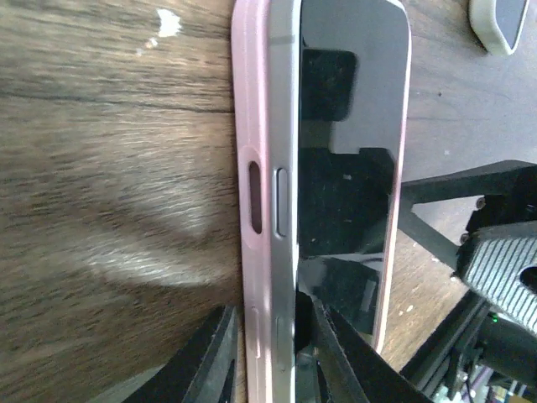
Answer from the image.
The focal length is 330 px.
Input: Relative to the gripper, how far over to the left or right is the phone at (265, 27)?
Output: Left by 0.2 cm
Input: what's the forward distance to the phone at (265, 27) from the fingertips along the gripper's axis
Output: 0.8 cm
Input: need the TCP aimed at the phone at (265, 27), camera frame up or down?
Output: Up
